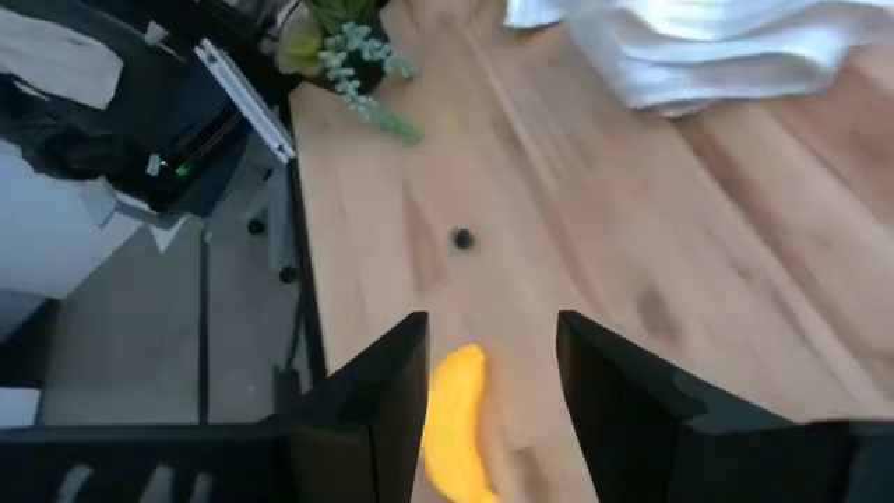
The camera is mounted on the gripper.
State the distance between the gripper fingertips and the banana seen at (x=454, y=418).
a) 30.5 centimetres b) 6.7 centimetres c) 11.2 centimetres d) 18.4 centimetres
d

